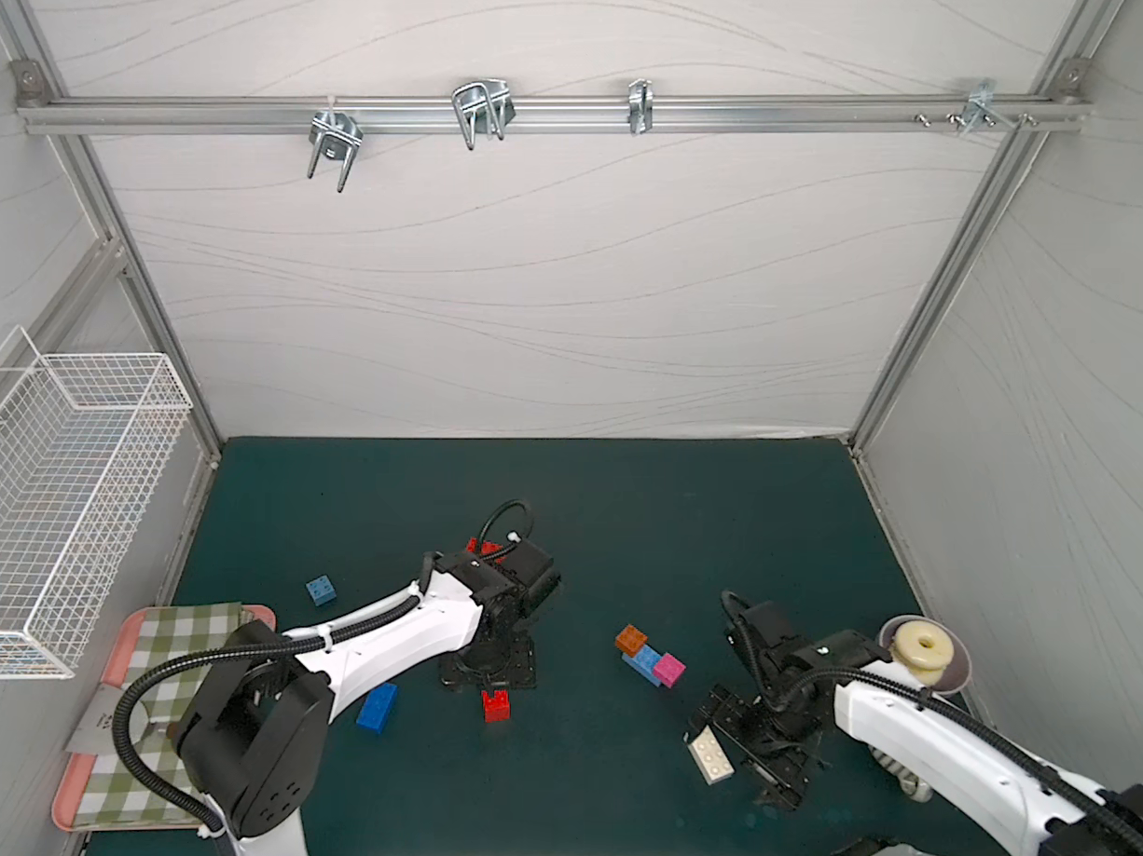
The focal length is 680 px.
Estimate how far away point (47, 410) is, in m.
0.779
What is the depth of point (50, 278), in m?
0.839
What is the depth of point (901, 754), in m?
0.547
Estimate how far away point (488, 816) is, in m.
0.831
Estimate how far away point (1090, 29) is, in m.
0.764
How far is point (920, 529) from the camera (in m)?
1.168
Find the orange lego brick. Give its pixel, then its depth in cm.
(629, 640), 94.3 cm
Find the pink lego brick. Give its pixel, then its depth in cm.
(667, 669), 92.0 cm
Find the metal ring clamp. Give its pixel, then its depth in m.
(640, 111), 0.798 m
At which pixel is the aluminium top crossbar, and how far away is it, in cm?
(32, 113), 77.9 cm
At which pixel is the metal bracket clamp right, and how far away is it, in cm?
(980, 105), 78.5 cm
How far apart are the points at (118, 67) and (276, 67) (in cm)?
18.6
